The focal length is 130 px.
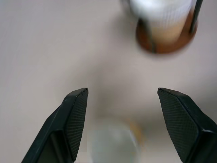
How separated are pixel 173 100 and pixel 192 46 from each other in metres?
0.192

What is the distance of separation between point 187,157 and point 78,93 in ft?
0.223

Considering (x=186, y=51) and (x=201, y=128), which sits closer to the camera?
(x=201, y=128)

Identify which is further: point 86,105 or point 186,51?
point 186,51

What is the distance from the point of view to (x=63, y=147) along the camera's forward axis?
62mm

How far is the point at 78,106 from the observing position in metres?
0.077

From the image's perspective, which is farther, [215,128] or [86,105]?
[86,105]

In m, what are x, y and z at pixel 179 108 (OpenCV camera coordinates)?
(0.039, 0.014, 0.072)

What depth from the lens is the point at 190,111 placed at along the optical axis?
0.215ft

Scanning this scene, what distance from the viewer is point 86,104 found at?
0.099 metres

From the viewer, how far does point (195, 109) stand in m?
0.067

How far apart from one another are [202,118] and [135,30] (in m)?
0.239

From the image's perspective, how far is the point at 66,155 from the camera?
6.6cm

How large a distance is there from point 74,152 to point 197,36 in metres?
0.253

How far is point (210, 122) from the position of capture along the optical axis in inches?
2.38

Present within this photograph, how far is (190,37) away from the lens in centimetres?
22.1

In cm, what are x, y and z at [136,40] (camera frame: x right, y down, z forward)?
(5.6, -8.2, 26.7)
